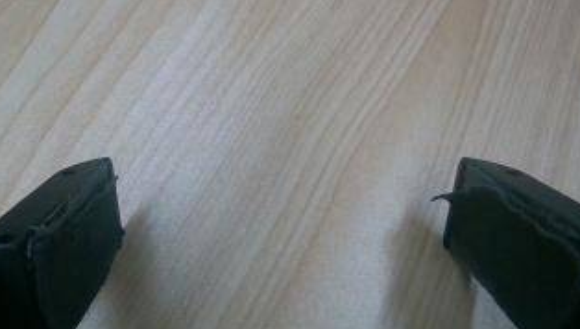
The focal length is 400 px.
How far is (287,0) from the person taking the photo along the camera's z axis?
14.0 centimetres

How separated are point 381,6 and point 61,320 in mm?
132

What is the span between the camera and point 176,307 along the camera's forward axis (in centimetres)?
9.0

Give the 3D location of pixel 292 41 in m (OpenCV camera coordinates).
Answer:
(0.000, -0.039, 0.132)

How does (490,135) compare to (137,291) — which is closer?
(137,291)

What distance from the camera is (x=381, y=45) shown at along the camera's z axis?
0.441 feet

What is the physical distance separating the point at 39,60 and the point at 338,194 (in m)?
0.10

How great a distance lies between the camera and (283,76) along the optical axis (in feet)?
0.41

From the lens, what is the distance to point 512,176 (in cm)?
8.2

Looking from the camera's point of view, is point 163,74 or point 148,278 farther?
point 163,74

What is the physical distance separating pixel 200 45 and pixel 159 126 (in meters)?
0.03

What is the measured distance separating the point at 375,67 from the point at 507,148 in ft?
0.15

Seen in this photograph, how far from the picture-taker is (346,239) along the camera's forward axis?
0.335 feet

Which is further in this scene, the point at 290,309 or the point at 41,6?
the point at 41,6

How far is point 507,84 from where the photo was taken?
0.430ft

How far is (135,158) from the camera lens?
10.7 cm

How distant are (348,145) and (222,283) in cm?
5.1

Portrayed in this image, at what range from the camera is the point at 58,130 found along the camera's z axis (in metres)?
0.11

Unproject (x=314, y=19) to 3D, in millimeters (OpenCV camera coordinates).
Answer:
(8, -48, 137)

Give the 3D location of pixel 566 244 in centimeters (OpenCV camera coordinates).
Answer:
(4.2, 1.2, 6.4)

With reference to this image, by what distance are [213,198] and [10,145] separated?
0.06 m
